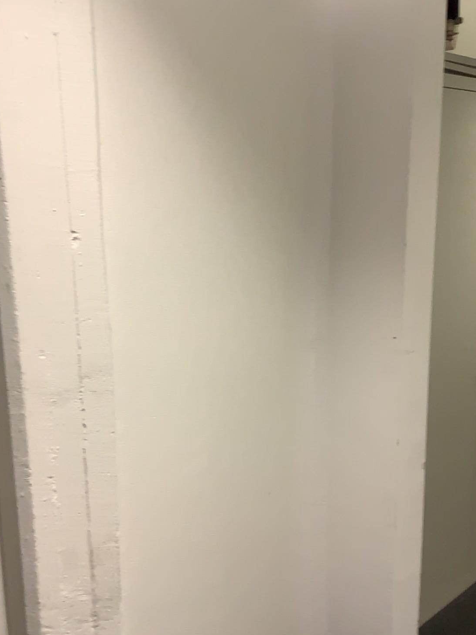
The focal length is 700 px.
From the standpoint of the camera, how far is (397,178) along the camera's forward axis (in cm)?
192

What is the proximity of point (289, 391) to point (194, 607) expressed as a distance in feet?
2.22

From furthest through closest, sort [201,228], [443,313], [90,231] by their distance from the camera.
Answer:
[443,313] → [201,228] → [90,231]

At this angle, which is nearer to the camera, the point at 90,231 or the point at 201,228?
the point at 90,231

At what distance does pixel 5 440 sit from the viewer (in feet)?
4.90

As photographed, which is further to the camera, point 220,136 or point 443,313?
point 443,313

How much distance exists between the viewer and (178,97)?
167 cm

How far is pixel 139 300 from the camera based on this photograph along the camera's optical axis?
167 cm

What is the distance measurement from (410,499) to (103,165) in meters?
1.36

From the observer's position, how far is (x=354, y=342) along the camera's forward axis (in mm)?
2095

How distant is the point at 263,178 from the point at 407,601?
4.60 ft

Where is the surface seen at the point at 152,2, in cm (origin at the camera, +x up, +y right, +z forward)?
(71, -19, 157)

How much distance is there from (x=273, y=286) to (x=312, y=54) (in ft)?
2.19

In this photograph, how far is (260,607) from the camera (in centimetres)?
219

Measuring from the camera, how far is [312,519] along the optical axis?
7.48 ft

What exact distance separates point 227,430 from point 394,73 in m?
1.08

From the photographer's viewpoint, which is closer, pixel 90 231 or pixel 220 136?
pixel 90 231

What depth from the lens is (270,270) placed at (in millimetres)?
2000

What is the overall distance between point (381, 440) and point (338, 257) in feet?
1.88

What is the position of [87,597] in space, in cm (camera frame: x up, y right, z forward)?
(-67, -36, 166)

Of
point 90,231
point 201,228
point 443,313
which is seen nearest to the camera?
point 90,231

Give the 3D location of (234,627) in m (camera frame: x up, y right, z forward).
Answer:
(-0.94, -0.01, 2.11)

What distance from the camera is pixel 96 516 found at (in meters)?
1.65
